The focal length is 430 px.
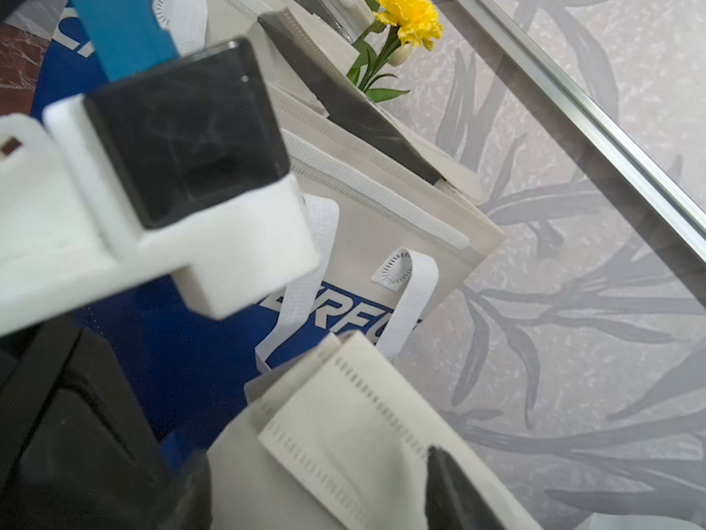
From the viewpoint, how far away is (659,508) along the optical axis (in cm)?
52.4

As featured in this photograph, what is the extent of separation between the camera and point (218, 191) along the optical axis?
0.075 m

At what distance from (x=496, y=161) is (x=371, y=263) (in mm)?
386

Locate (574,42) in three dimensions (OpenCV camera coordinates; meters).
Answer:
(0.279, -0.264, 0.547)

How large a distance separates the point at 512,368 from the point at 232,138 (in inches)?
23.17

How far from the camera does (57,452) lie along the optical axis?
0.290ft

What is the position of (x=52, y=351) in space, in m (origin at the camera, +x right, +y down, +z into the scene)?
(-0.075, 0.020, 0.102)

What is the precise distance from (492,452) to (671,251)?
0.314 m

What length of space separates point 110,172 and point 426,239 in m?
0.247

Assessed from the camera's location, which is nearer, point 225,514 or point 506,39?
point 225,514

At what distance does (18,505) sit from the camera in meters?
0.084

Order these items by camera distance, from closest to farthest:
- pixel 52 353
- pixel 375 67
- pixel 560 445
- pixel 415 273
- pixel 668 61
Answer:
pixel 52 353
pixel 415 273
pixel 375 67
pixel 668 61
pixel 560 445

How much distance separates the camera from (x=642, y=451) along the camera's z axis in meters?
0.529

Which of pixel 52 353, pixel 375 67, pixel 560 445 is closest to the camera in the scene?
pixel 52 353

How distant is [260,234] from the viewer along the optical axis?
8.0 cm

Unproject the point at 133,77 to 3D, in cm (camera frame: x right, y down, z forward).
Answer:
(-3.6, -2.9, 6.6)

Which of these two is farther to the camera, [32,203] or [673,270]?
[673,270]

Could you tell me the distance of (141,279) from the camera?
0.249ft

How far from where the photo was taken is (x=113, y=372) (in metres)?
0.120

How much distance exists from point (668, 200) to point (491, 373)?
280 millimetres

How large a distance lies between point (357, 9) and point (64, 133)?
365 mm

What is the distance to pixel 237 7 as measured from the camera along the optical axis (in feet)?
0.953
